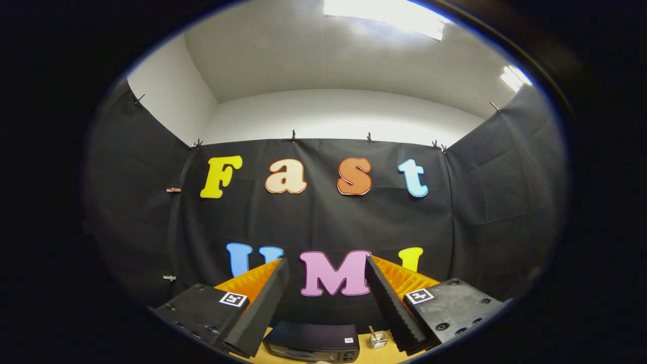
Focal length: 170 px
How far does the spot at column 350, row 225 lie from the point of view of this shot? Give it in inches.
about 32.4 inches
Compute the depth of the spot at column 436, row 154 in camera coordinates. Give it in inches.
about 42.9 inches
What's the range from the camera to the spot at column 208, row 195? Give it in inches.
about 33.0 inches
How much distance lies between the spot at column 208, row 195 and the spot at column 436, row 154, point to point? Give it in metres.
about 1.664 metres
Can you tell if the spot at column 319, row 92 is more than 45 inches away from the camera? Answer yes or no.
yes
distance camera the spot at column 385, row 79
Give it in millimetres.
about 1812 millimetres
